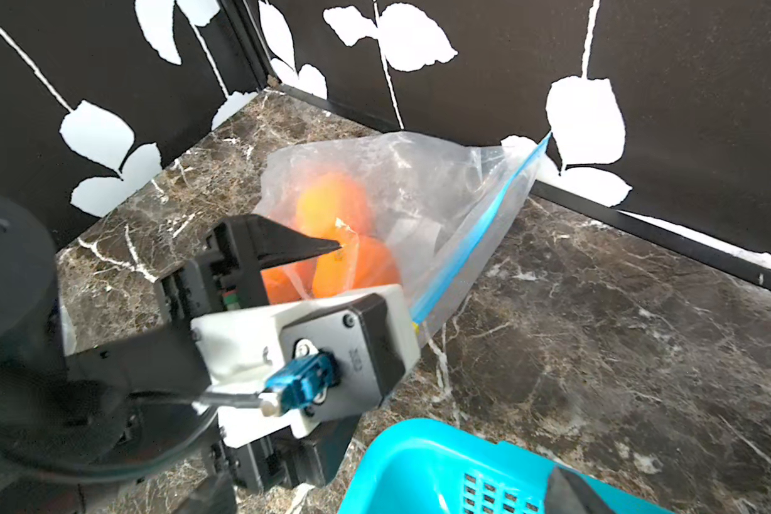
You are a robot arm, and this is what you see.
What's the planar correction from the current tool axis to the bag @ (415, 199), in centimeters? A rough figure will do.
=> 3 centimeters right and 7 centimeters down
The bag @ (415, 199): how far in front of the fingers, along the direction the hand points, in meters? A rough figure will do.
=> 0.38 meters
